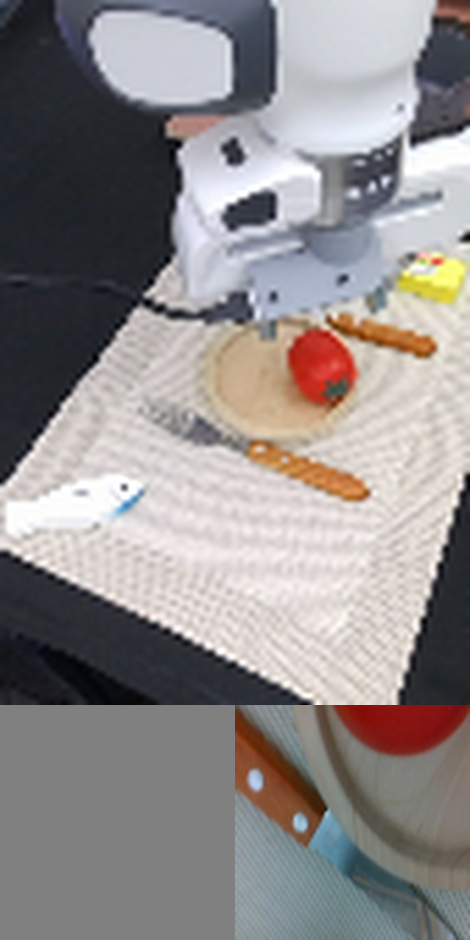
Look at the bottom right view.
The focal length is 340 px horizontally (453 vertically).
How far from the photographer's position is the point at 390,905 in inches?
6.18

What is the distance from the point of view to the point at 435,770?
0.425ft

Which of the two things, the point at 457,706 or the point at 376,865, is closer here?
the point at 457,706

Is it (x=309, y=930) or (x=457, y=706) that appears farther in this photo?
(x=309, y=930)

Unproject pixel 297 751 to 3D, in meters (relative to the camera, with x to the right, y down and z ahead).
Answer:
(-0.022, -0.022, 0.140)

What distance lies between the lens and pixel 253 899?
162mm

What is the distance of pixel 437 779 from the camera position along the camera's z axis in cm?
13.1

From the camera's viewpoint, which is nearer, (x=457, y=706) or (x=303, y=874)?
(x=457, y=706)

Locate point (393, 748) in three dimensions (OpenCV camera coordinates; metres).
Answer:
(0.011, -0.015, 0.092)

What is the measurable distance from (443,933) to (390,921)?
0.083 ft

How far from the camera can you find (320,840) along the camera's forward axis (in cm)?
14.6

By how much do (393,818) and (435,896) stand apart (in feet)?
0.13

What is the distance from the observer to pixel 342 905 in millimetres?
161

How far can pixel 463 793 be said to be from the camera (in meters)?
0.13

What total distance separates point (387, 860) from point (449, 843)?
0.03 metres

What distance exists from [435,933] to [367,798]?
0.06m

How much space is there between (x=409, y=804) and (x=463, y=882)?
0.105 feet

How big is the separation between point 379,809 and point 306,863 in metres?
0.04

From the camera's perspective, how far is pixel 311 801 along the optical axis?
0.460ft

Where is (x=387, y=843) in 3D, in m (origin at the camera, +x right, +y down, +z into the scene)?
(0.014, 0.006, 0.133)

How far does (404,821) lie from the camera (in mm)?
137
